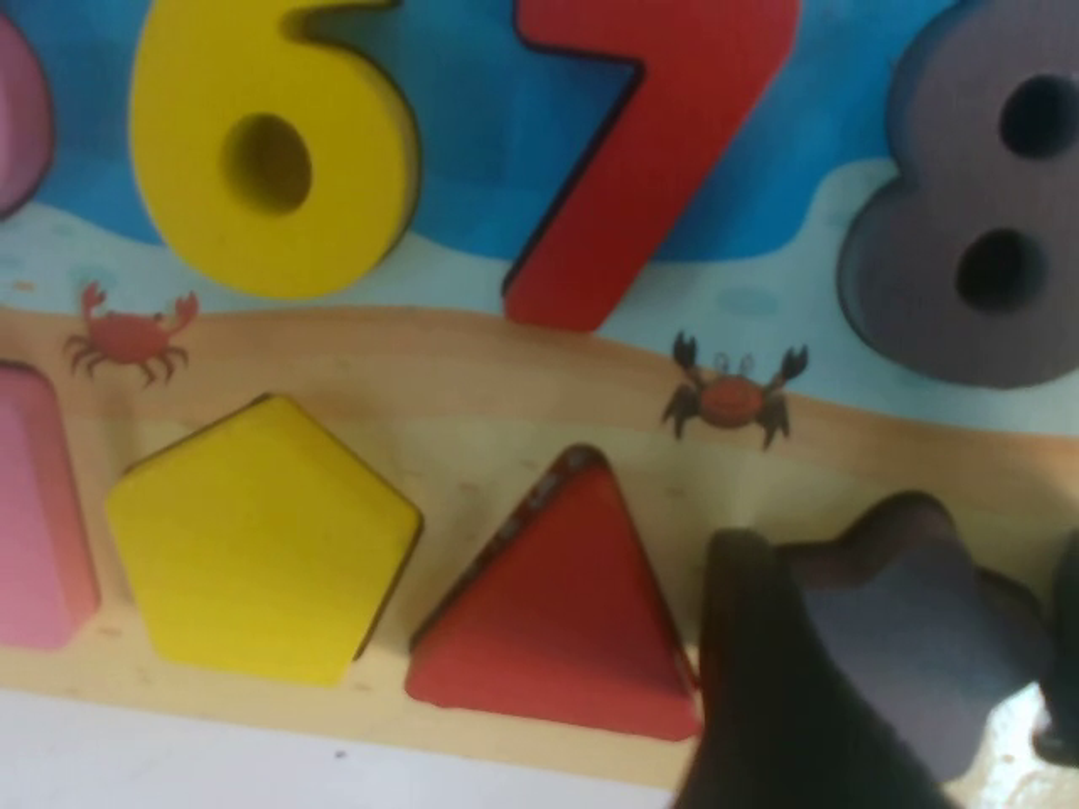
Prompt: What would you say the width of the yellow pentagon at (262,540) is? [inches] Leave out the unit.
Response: 1.3

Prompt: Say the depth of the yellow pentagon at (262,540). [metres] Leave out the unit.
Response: 0.121

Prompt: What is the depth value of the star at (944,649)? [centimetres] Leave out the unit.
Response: 11.5

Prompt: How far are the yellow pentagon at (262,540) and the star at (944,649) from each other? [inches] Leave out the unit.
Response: 3.1

